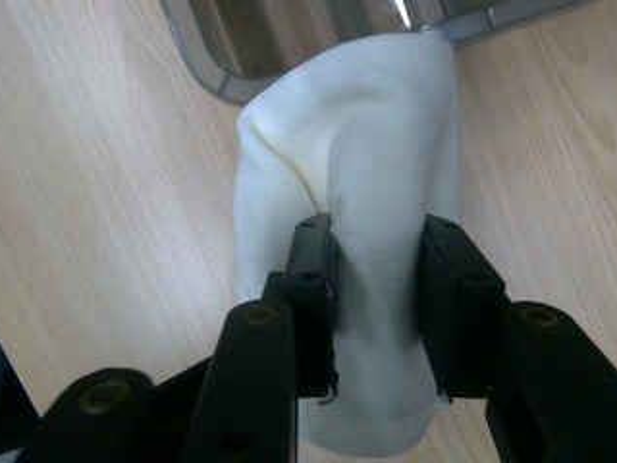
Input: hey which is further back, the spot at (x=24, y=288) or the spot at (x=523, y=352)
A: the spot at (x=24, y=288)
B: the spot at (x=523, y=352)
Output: A
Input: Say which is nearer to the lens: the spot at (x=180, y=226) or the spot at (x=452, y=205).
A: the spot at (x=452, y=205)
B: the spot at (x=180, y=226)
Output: A
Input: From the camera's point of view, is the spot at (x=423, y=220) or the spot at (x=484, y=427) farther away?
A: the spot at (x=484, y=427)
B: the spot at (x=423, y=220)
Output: A
